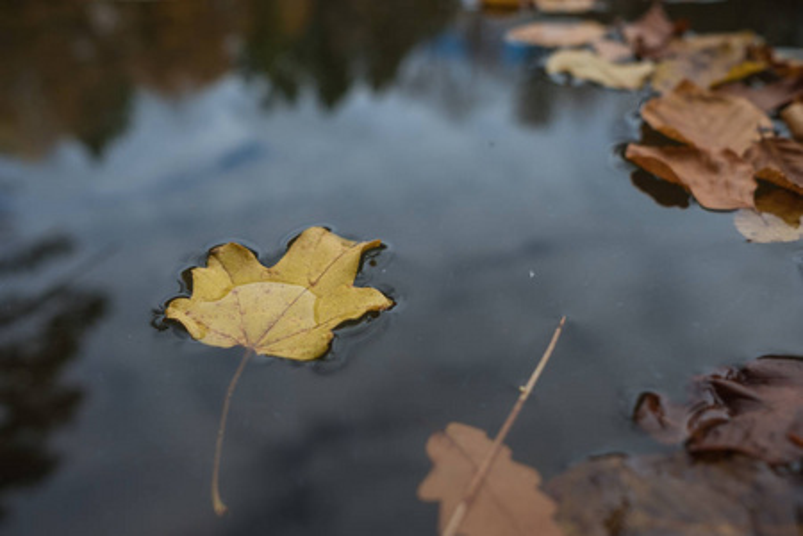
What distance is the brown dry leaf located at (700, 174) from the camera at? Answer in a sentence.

The brown dry leaf located at (700, 174) appears at a camera distance of 0.445 m.

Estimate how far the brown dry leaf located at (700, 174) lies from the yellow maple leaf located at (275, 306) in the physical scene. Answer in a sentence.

Measured in 3D, the distance from the yellow maple leaf located at (275, 306) to the brown dry leaf located at (700, 174) is 0.259 m.

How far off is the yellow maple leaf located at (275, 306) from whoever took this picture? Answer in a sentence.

Measured from the camera, the yellow maple leaf located at (275, 306) is 0.356 m away.

